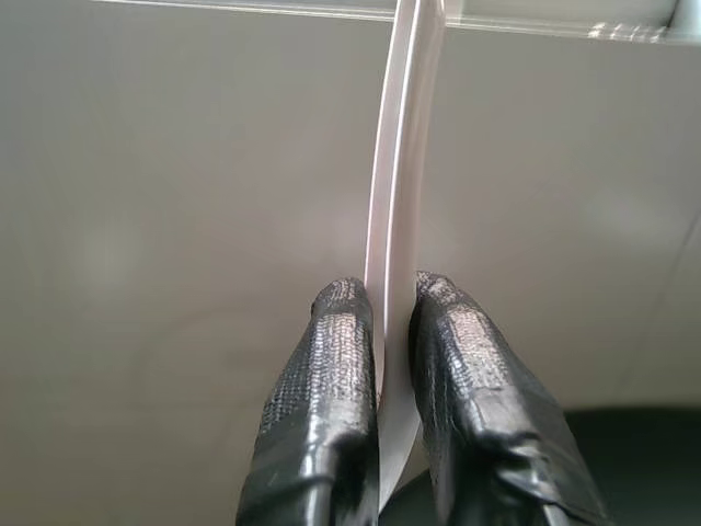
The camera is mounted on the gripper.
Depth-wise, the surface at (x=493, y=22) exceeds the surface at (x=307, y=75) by 65 millimetres.
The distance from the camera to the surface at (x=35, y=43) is 190 millimetres.
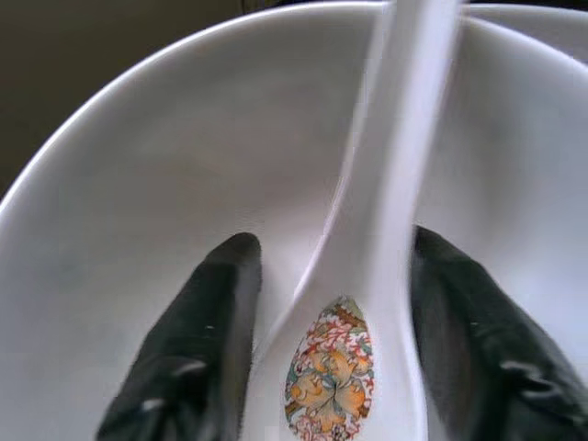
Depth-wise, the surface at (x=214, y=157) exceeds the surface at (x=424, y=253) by 22 millimetres.
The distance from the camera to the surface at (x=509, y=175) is 94 millimetres.
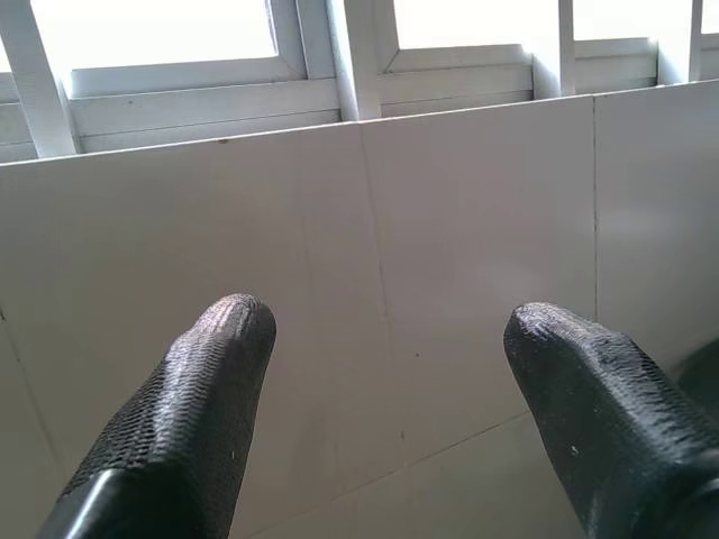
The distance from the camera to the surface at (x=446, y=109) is 369 millimetres.
